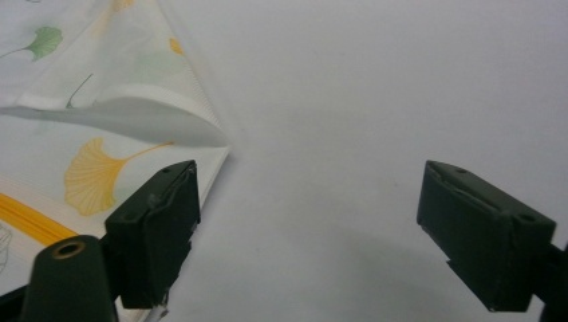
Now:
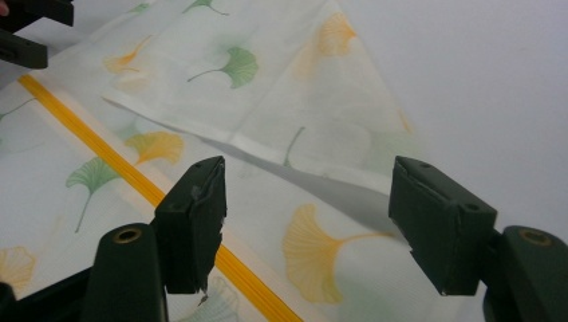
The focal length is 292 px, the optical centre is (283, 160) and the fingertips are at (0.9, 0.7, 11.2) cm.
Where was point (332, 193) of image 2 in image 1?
[121, 123]
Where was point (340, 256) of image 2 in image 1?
[123, 172]
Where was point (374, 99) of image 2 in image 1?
[151, 33]
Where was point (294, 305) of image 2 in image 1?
[70, 222]
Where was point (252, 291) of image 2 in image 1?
[26, 223]
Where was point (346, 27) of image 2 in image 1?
out of view
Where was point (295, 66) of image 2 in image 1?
[94, 29]
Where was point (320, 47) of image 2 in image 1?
[114, 6]
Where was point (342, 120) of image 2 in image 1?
[122, 56]
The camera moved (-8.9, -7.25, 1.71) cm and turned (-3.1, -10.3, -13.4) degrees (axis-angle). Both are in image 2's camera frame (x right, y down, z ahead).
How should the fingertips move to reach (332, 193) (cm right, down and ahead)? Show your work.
In image 1: (121, 123)
Lens distortion: small
With the camera's turn undone = (121, 123) rotated by (3.1, 10.3, 13.4) degrees = (196, 82)
Shift in x = 196 − 332 = -136 px
Pixels from centre = 196 − 283 = -87 px
Depth = (focal length × move right − pixels from centre × move ahead) ÷ shift = (292 × (-8.9) − (-87) × 1.71) ÷ (-136) = (-2598.8 − (-148.77)) ÷ (-136) = -2450.03 ÷ (-136) = 18.0 cm
Right of the camera = (x − centre x) × depth ÷ focal length = (332 − 283) × 18.0 ÷ 292 = 3.0 cm
Down from the camera = (y − centre y) × depth ÷ focal length = (193 − 160) × 18.0 ÷ 292 = 2.0 cm
From the fingertips = (right, down, depth) − fingertips = (3.0, 2.0, 18.0) − (0.9, 0.7, 11.2) = (2.1, 1.3, 6.8) cm
If I closed now, would that point be between the fingertips? no
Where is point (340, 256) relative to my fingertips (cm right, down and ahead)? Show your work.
In image 1: (123, 172)
Lens distortion: small
With the camera's turn undone = (123, 172) rotated by (3.1, 10.3, 13.4) degrees = (188, 127)
Shift in x = 188 − 340 = -152 px
Pixels from centre = 188 − 283 = -95 px
Depth = (focal length × move right − pixels from centre × move ahead) ÷ shift = (292 × (-8.9) − (-95) × 1.71) ÷ (-152) = (-2598.8 − (-162.45)) ÷ (-152) = -2436.35 ÷ (-152) = 16.0 cm
Right of the camera = (x − centre x) × depth ÷ focal length = (340 − 283) × 16.0 ÷ 292 = 3.1 cm
Down from the camera = (y − centre y) × depth ÷ focal length = (256 − 160) × 16.0 ÷ 292 = 5.3 cm
From the fingertips = (right, down, depth) − fingertips = (3.1, 5.3, 16.0) − (0.9, 0.7, 11.2) = (2.2, 4.6, 4.8) cm
If I closed now, would that point be between the fingertips? no
